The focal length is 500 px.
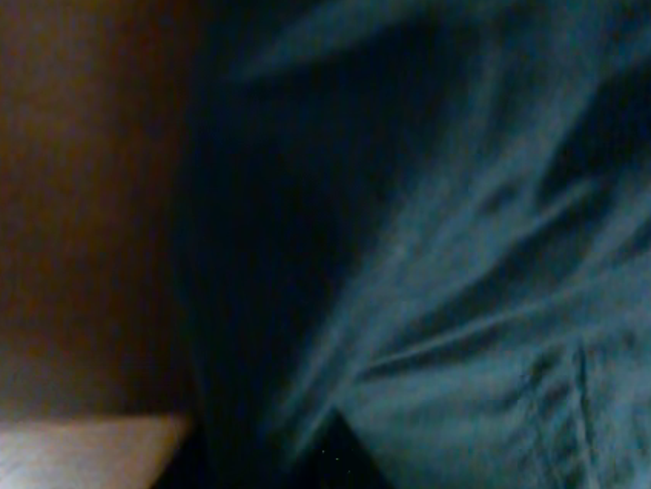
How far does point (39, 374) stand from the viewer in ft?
0.224

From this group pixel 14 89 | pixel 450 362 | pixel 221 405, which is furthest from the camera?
pixel 450 362

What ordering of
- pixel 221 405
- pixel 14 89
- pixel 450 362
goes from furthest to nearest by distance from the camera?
pixel 450 362, pixel 221 405, pixel 14 89

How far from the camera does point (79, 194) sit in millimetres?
62

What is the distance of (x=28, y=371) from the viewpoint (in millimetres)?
67

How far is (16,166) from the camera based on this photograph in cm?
5.5

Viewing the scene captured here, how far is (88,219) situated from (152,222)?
1.0 centimetres

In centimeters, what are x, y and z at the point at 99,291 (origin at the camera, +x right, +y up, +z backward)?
(-3.3, -0.7, -7.0)

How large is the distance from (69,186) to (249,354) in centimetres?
4.2

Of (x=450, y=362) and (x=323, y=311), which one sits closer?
(x=323, y=311)

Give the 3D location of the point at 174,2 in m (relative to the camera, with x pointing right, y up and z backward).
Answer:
(-0.019, 0.031, -0.062)

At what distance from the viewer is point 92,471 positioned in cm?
8.2

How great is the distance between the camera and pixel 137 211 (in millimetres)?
70

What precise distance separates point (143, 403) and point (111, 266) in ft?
0.091

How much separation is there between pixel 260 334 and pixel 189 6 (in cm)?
5.4

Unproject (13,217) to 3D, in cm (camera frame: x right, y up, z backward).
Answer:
(-3.8, 0.3, -5.7)

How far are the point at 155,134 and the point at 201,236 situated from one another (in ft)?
0.066

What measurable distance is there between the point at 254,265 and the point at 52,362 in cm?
3.6

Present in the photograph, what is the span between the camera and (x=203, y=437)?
7.1cm

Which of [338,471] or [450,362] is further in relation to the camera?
[450,362]

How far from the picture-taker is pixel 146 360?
81 millimetres

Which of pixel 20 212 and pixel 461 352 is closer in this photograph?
pixel 20 212

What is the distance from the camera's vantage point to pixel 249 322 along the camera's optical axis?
88 millimetres
